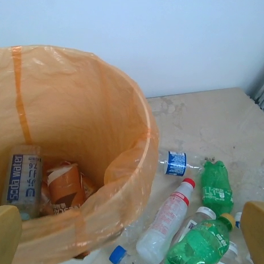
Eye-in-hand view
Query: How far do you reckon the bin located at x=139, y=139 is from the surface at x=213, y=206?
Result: Approx. 343mm
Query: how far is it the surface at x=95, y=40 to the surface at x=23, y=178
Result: Approx. 368mm
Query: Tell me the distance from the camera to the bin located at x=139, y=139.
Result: Approx. 228mm
